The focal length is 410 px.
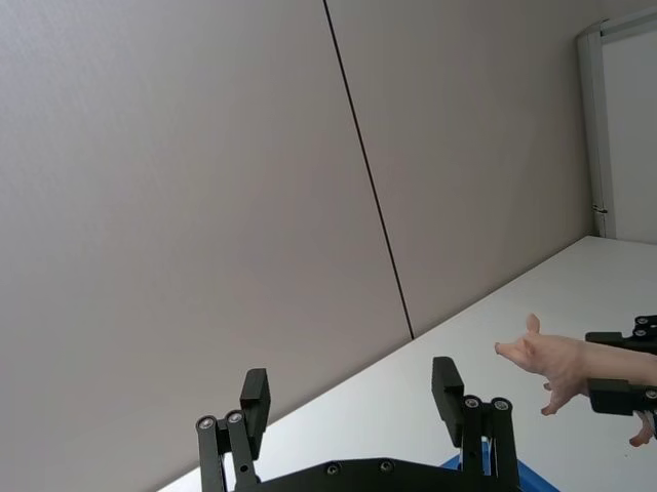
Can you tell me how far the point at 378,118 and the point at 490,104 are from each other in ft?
0.650

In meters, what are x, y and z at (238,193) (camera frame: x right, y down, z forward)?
(-0.106, -0.054, 0.467)

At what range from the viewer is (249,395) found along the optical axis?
0.527 ft

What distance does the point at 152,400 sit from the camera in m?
0.457

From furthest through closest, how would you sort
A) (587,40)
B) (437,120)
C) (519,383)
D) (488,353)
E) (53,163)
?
(587,40), (437,120), (488,353), (519,383), (53,163)

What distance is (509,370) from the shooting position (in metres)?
0.491

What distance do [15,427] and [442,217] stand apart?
1.854ft

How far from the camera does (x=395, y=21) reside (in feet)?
1.705

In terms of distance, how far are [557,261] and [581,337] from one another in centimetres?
22.0

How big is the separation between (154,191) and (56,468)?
0.308 meters

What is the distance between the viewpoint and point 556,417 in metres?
0.409

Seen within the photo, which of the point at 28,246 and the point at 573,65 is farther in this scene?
the point at 573,65

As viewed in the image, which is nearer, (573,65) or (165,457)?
(165,457)

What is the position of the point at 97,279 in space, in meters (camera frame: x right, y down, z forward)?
(-0.241, 0.041, 0.414)

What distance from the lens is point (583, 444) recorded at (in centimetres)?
37.5

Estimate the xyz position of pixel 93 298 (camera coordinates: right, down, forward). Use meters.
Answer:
(-0.245, 0.061, 0.415)

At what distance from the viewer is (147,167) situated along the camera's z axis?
42.0 centimetres

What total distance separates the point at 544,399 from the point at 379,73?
17.06 inches

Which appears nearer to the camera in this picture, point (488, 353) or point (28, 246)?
point (28, 246)

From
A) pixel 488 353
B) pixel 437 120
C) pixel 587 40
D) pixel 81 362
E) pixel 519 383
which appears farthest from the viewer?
pixel 587 40

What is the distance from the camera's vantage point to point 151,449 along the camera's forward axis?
18.24 inches

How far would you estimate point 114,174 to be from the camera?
0.408 meters

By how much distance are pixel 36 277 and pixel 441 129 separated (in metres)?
0.521
